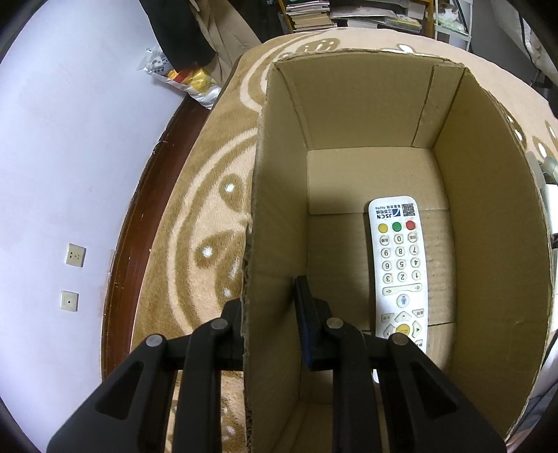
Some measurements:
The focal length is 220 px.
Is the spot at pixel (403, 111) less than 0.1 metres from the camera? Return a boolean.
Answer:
false
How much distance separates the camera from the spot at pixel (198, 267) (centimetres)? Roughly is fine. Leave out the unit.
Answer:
22
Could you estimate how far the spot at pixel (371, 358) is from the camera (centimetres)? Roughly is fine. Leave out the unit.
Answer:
6
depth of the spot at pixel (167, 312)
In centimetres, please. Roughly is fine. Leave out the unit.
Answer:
21
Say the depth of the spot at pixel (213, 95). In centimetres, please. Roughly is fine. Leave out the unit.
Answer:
88
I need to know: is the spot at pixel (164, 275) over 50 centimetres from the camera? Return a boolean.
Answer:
false
